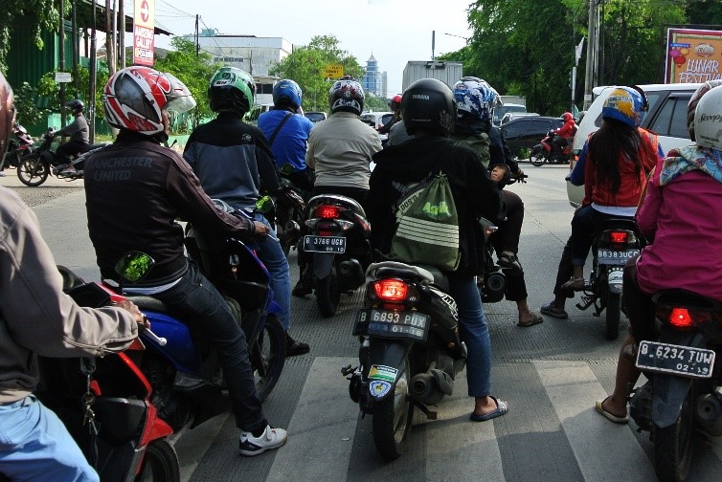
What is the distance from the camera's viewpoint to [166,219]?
4106 millimetres

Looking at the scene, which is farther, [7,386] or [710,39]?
[710,39]

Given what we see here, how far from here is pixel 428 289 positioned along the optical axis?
4.46 metres

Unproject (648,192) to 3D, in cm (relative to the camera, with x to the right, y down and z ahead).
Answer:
(137, -23, 437)

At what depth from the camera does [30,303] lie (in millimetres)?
2379

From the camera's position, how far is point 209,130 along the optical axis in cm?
577

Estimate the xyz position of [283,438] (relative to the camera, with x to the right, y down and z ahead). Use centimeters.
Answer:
(-38, 99, 471)

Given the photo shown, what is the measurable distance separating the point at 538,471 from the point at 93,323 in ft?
8.23

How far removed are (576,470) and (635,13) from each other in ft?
146

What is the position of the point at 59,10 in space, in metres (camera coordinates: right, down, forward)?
(-9.57, -7.38, 30.38)

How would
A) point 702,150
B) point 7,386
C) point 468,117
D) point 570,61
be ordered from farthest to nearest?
point 570,61 → point 468,117 → point 702,150 → point 7,386

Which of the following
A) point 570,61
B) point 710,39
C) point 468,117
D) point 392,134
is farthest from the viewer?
point 570,61

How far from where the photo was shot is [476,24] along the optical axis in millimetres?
60884

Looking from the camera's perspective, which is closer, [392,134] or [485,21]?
[392,134]

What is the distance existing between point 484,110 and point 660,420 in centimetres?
316

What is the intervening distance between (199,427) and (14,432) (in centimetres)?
268

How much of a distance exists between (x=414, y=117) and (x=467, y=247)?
72 centimetres

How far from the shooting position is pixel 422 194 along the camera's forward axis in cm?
457

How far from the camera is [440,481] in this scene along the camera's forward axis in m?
4.29

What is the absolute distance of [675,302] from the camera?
4.08 meters

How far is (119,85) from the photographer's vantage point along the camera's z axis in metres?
4.13

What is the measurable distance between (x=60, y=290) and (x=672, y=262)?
2.72 metres

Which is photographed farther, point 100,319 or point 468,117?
point 468,117
